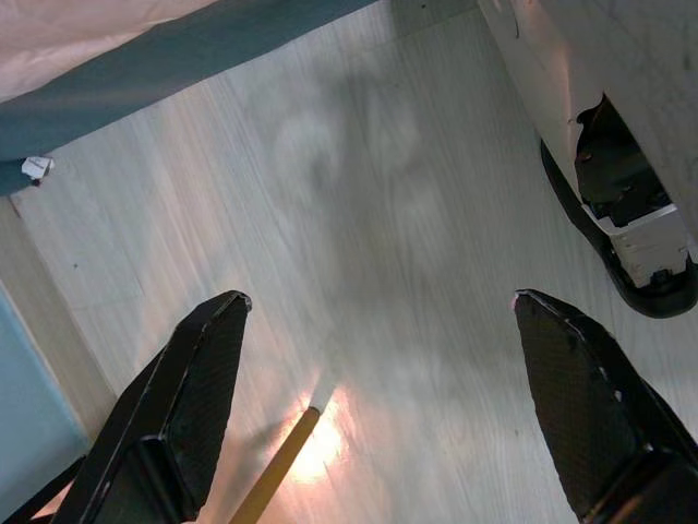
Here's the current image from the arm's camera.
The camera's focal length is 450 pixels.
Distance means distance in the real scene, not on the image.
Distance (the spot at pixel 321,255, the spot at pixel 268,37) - 22.9 cm.
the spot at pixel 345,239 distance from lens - 49.7 cm.
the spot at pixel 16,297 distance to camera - 64.6 cm.
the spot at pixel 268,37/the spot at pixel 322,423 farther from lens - The spot at pixel 322,423.
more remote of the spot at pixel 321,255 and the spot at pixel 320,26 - The spot at pixel 321,255.
